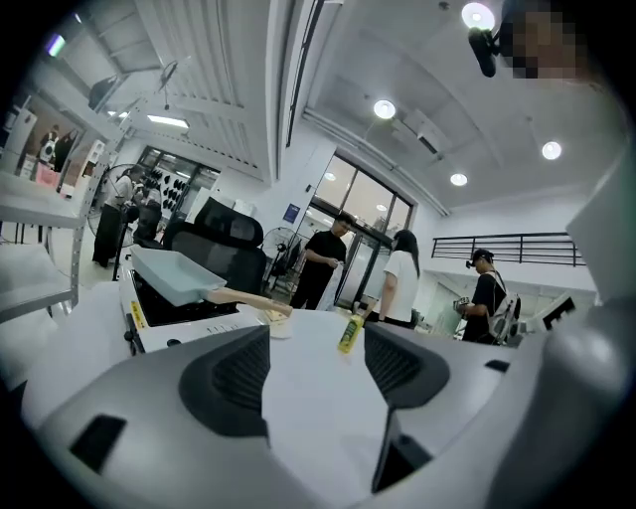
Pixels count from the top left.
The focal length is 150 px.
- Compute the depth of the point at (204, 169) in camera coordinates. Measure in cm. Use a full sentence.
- The z-distance from the camera to the point at (204, 169) is 307 cm.
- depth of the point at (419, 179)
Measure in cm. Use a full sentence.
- Measured from the camera, the point at (419, 179) is 417 cm away.
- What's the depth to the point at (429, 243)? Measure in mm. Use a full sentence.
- In this image, the depth of the point at (429, 243) is roughly 4780 mm.
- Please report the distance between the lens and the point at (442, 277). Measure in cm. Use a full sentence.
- In camera coordinates, the point at (442, 277) has a depth of 481 cm.
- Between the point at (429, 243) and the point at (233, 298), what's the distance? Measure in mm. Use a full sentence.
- Taking depth into account, the point at (429, 243) and the point at (233, 298) are 6218 mm apart.
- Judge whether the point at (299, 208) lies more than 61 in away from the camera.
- Yes
